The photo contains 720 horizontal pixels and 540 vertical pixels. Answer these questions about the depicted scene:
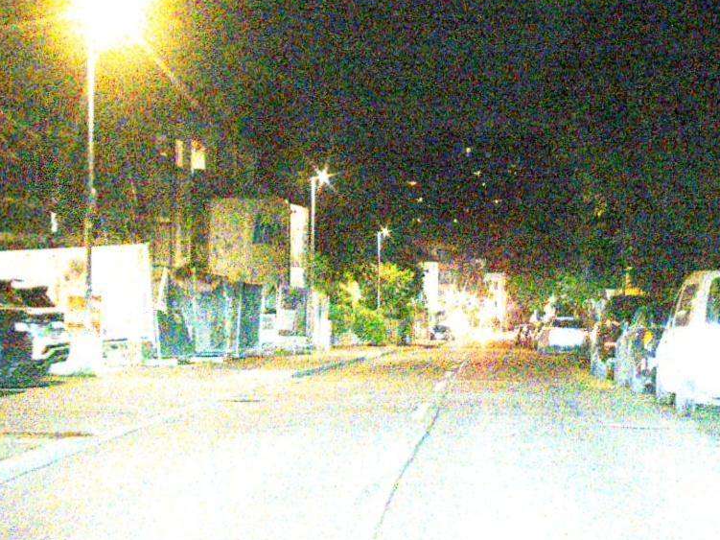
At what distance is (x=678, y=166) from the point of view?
36.8 meters

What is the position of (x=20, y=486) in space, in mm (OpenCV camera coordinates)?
(-2588, 1588, 12283)

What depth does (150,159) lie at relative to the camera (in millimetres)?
54087

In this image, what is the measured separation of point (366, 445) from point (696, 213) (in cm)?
2512

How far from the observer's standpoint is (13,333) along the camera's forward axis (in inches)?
870

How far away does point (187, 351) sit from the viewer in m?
33.3

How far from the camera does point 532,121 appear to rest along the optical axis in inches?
2811

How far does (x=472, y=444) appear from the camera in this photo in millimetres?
14679

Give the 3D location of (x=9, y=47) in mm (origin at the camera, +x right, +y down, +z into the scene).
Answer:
(-8785, -5341, 40378)

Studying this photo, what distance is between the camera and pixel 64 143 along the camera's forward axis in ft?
148

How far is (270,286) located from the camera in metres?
50.2

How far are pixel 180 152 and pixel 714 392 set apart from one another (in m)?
45.5

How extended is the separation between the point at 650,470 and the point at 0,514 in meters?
5.13

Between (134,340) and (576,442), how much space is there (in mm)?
17452

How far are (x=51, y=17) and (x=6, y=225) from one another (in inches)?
201

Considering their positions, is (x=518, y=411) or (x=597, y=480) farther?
(x=518, y=411)

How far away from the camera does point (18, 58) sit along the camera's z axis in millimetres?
40989

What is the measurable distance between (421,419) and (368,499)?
6.47 metres

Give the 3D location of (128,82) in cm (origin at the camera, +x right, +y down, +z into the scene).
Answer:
(-639, -498, 4432)
